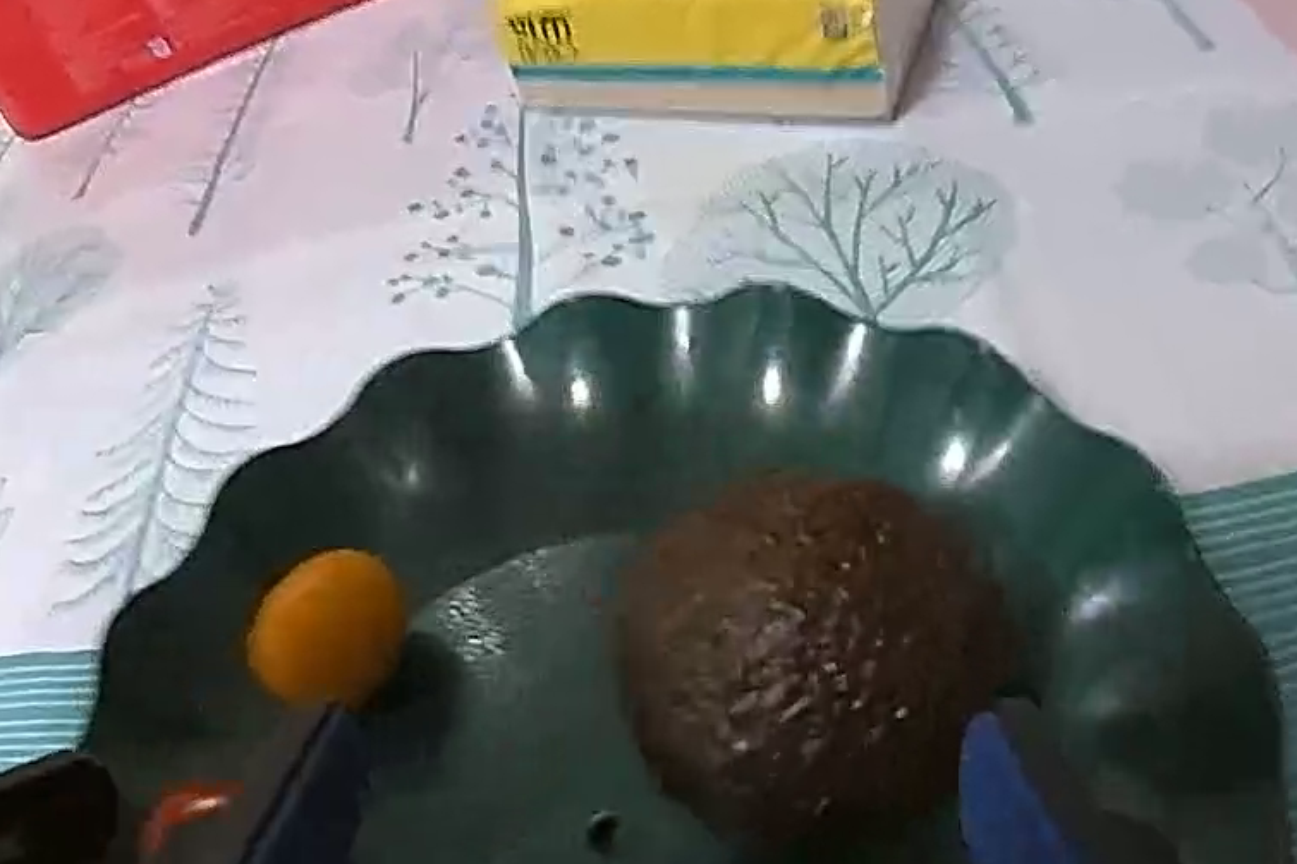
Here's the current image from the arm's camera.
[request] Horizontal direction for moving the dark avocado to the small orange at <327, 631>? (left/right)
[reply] Left
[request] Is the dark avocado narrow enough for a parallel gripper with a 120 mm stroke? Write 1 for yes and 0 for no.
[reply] 1
